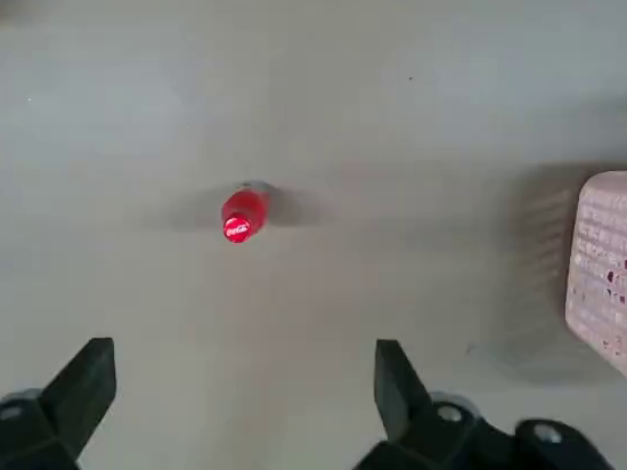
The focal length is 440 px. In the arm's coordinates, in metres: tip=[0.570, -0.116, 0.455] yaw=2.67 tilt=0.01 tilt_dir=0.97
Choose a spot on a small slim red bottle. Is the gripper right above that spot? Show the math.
Small slim red bottle: at (244, 210)
Going straight down, the gripper lands at: (271, 193)
Error right in the image ≈ -0.025 m
Error up in the image ≈ -0.001 m
Image right, in the arm's axes = (cos(yaw), sin(yaw)) = (cos(2.67), sin(2.67)) = (-0.891, 0.454)
Image up, in the arm's axes = (-sin(yaw), cos(yaw)) = (-0.454, -0.891)
Move = error right * image right + error up * image up = -0.025 * (-0.891, 0.454) + (-0.001) * (-0.454, -0.891) = (0.023, -0.010) m
Target = tip + move = (0.570, -0.116) + (0.023, -0.010) = (0.593, -0.126) m
Distance to move = sqrt(0.023^2 + (-0.010)^2) = 0.025 m
Lined up (within 0.02 m)? 0.025 >= 0.02, so no
